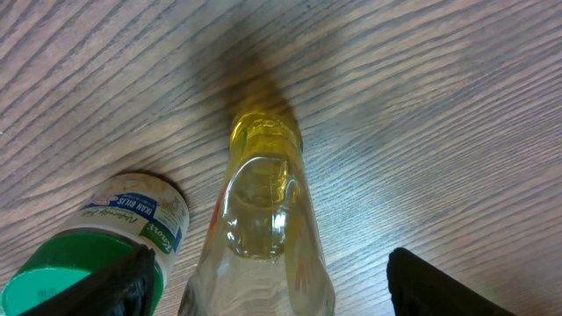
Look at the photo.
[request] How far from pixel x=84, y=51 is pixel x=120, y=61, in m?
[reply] approx. 0.020m
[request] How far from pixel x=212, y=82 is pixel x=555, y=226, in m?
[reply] approx. 0.286m
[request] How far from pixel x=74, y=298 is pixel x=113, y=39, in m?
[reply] approx. 0.146m
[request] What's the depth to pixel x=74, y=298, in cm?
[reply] approx. 6.1cm
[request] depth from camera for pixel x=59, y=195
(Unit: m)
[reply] approx. 0.204m
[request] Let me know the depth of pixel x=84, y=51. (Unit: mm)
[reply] approx. 161mm
